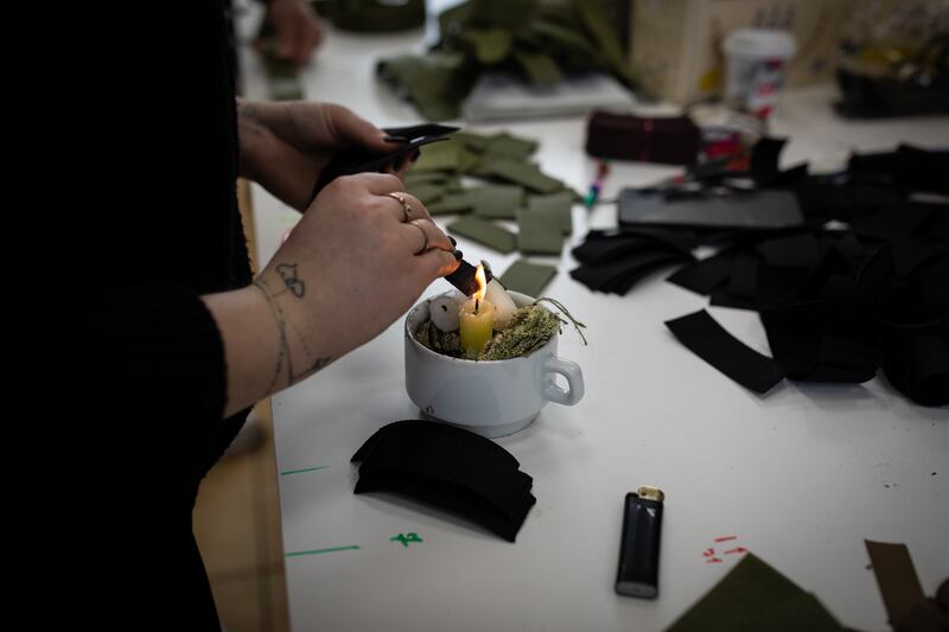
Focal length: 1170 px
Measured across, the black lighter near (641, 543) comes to 25 mm.
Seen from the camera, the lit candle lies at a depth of 829 mm.
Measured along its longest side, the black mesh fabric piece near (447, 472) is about 122 mm.
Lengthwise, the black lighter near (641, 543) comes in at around 71 mm.
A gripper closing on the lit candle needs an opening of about 26 mm.
